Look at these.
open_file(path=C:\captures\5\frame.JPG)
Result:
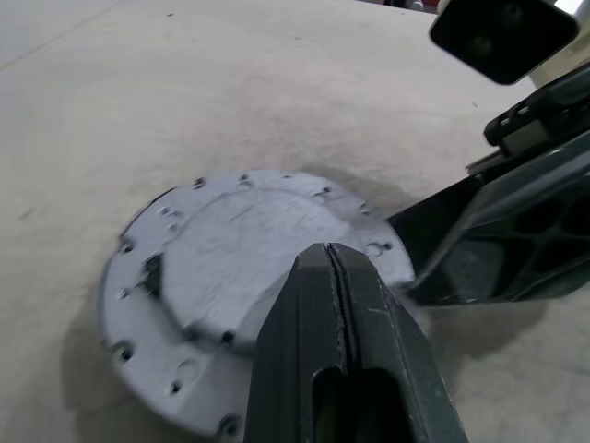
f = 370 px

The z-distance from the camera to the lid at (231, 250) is 110 millimeters.
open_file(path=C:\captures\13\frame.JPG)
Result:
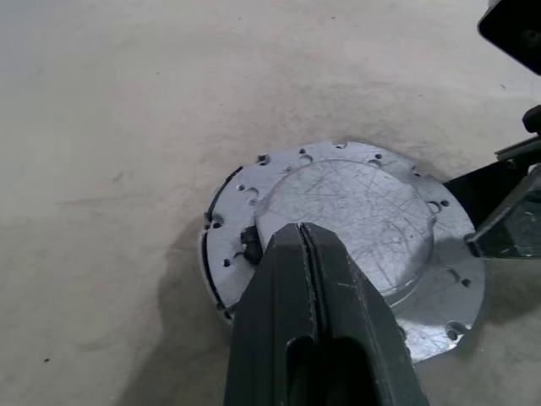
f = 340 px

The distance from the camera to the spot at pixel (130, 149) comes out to 174 millimeters.
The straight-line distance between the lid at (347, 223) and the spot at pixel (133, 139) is 127 millimeters.
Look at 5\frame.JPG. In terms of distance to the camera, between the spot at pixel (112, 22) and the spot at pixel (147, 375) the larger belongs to the spot at pixel (112, 22).
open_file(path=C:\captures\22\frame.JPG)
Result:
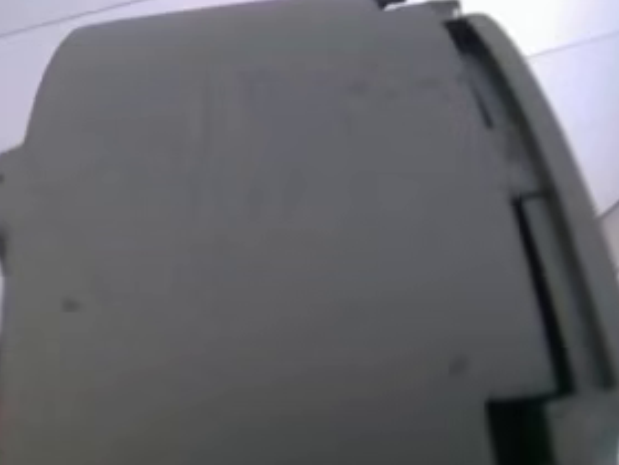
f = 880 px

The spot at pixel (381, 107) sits 74 millimeters from the camera.
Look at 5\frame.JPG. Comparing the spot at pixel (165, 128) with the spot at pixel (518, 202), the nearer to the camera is the spot at pixel (518, 202).
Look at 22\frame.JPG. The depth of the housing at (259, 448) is 60 millimeters.
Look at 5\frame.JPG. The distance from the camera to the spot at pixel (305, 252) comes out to 90 millimeters.
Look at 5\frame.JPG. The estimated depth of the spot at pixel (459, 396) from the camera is 123 millimeters.
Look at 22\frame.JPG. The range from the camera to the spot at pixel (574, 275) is 67 millimeters.
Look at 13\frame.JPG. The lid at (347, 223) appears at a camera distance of 111 millimeters.
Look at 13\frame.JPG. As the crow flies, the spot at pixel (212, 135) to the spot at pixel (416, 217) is 118 millimeters.
